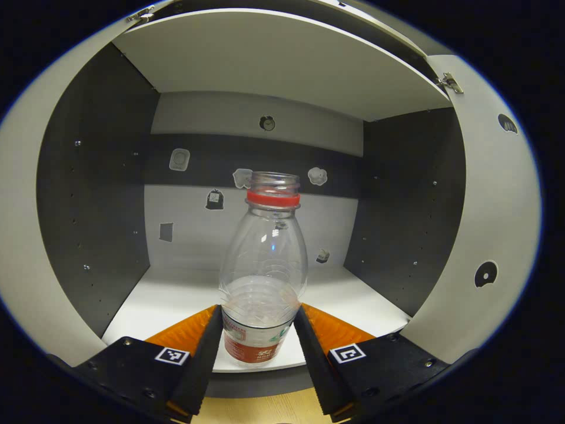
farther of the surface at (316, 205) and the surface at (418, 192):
the surface at (316, 205)
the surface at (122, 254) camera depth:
8.4 in
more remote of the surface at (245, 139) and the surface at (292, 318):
the surface at (245, 139)
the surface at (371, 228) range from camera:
15.8 in
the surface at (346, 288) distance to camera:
14.5 in
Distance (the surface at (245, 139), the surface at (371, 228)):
13.8 in
